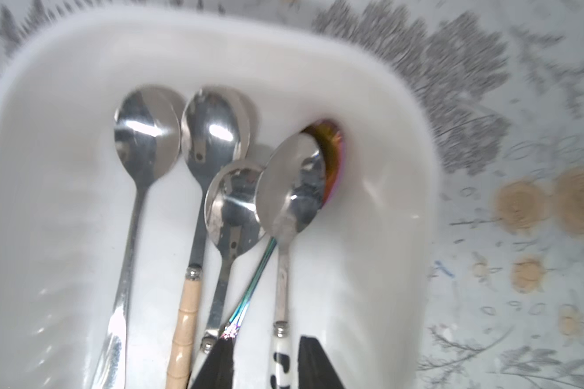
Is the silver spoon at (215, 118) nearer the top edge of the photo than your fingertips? yes
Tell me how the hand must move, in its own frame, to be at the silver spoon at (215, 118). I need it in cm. left by 2.6 cm, then up by 5.0 cm, then forward by 8.1 cm
